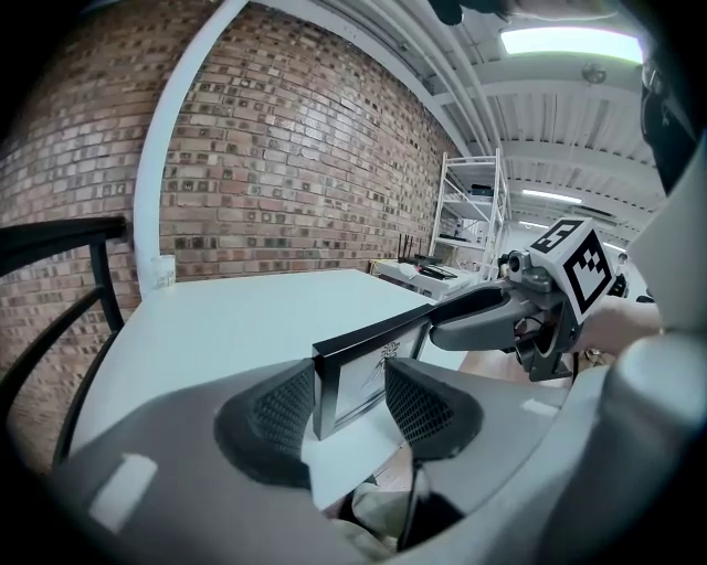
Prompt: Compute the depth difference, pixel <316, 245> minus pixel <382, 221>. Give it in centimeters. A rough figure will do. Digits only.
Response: -31

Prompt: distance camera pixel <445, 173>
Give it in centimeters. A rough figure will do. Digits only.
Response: 168

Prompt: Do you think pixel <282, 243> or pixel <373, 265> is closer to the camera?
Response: pixel <282, 243>

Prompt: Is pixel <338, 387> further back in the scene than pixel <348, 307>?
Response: nope

